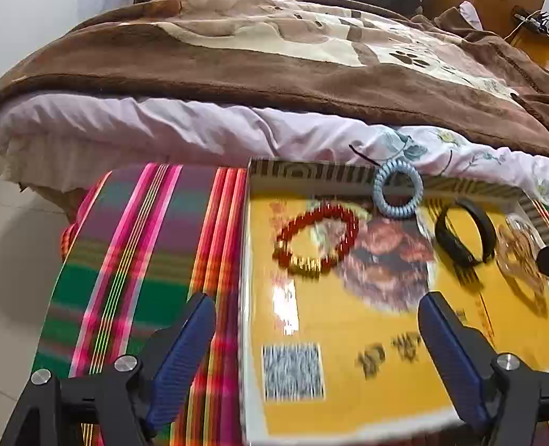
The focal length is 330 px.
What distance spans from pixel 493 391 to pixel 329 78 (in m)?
0.649

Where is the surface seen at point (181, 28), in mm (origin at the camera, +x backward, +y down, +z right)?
(-619, -433, -225)

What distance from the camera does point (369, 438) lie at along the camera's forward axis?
0.138m

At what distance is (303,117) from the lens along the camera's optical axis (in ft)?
1.630

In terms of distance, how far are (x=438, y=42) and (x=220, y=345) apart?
5.038ft

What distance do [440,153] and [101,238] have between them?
0.508 m

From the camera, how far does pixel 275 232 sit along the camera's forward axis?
0.271 metres

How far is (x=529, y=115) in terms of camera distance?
0.764 m

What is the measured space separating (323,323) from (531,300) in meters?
0.214

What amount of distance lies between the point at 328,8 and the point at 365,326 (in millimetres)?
1481

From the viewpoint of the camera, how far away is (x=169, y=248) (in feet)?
0.829

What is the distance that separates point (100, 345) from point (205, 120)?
1.210 feet

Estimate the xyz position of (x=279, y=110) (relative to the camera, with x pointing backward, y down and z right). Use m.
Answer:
(-0.499, -0.179, 0.005)

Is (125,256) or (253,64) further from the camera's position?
(253,64)

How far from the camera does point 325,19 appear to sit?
1008 mm

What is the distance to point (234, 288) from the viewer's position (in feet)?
0.773

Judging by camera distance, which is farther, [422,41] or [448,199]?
[422,41]

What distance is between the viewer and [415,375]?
19.2 cm

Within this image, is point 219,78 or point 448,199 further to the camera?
point 219,78

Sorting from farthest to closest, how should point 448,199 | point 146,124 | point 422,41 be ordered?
1. point 422,41
2. point 146,124
3. point 448,199

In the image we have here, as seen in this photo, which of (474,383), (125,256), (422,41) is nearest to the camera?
(474,383)

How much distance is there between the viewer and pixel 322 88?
1.886 ft

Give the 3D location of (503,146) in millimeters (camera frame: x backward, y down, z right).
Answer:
(-583, -172, 512)
